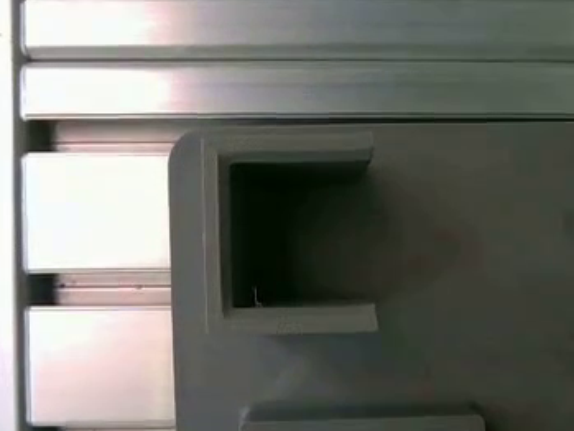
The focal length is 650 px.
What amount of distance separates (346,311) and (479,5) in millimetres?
94

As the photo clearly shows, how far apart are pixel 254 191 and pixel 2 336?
75 millimetres

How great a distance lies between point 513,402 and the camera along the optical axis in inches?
6.24

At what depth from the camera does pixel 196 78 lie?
0.172m

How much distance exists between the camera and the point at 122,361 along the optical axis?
0.551ft

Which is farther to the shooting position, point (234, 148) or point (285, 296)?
point (285, 296)

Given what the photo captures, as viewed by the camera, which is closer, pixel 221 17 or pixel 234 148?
pixel 234 148

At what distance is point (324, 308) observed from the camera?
12.7cm

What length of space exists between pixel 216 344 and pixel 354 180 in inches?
2.08

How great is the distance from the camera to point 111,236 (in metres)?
0.170

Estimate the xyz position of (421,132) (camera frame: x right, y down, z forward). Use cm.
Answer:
(3.4, -2.1, 16.4)

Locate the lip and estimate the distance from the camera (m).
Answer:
[364,428], 0.149 m

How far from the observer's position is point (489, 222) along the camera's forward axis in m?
0.161

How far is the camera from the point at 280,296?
161mm

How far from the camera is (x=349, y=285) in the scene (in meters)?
0.161

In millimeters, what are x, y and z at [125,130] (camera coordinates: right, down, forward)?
(-42, -22, 174)

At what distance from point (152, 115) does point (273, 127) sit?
0.032 m
